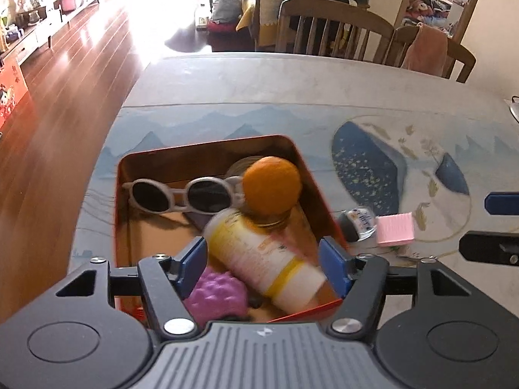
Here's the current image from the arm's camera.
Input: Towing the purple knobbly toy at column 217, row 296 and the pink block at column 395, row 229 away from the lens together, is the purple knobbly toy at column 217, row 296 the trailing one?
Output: Yes.
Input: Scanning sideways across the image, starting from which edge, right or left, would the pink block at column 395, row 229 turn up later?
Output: Left.
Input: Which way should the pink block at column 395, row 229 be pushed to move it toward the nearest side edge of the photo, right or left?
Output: Right.
